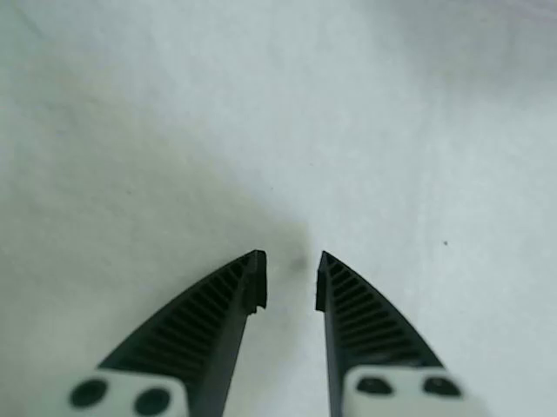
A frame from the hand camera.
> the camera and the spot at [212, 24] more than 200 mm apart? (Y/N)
N.
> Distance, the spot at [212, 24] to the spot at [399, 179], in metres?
0.079 m.
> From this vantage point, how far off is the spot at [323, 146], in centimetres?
13.1 cm.
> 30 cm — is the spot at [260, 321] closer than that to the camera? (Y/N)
Y.
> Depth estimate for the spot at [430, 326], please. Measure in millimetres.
140 mm.
